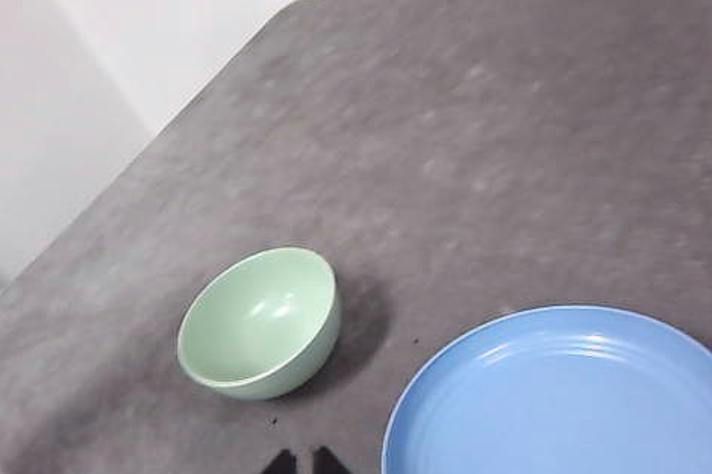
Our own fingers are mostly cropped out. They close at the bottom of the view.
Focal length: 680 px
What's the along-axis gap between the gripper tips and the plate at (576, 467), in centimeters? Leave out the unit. 22.6
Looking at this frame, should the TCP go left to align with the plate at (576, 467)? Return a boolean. False
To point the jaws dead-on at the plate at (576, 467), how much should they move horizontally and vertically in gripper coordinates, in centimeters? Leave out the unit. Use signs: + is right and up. 15.6, -15.3
